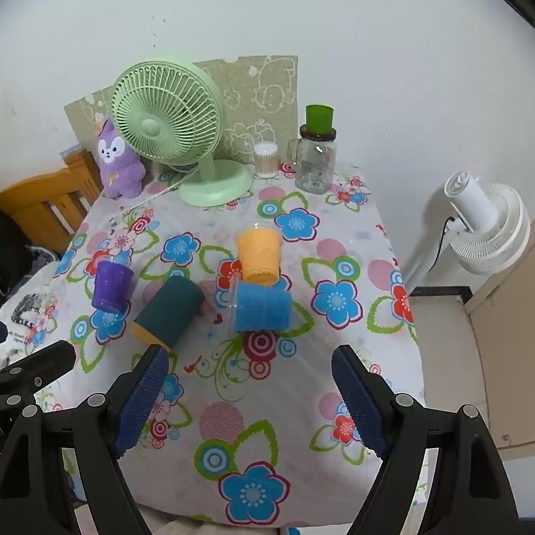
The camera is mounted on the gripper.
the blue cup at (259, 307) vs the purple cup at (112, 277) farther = purple cup
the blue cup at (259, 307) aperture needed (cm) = 7.8
